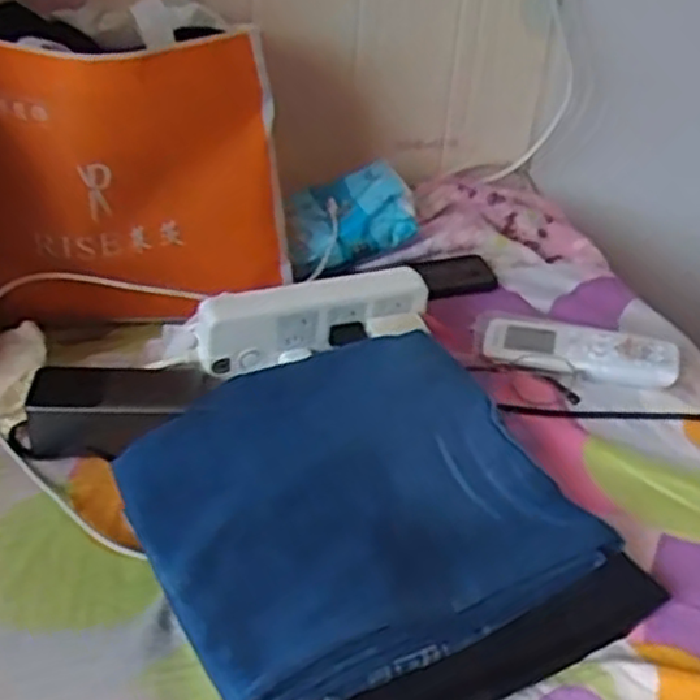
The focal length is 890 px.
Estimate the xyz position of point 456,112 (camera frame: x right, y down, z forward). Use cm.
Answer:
(11.5, -25.8, 97.3)

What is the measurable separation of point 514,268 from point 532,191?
18.7 centimetres

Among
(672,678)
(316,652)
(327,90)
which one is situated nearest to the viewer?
(316,652)

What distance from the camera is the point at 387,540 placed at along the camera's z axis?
1.805 ft

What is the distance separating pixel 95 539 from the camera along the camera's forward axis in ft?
1.970

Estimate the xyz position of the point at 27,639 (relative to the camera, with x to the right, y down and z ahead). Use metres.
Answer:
(-0.193, 0.174, 0.535)

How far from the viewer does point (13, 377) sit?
68.9cm

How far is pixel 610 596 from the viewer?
54.5 cm

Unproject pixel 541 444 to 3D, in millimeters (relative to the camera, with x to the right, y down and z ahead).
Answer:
(144, 71, 671)

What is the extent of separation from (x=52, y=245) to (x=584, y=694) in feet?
1.649

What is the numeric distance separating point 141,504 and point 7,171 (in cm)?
36.4

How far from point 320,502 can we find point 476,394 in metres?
0.145

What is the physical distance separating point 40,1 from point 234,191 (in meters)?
0.274

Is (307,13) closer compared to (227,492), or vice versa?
(227,492)

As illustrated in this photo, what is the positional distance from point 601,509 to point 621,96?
58.1 cm

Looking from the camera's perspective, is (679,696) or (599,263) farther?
(599,263)

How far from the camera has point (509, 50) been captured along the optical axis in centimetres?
96.7

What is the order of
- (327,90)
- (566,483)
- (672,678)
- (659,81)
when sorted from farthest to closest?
(659,81)
(327,90)
(566,483)
(672,678)

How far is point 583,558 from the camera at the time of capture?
0.545 meters

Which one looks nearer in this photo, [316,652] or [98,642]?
[316,652]

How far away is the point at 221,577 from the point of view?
1.678ft

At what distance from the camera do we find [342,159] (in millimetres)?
891

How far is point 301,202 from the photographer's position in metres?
0.855
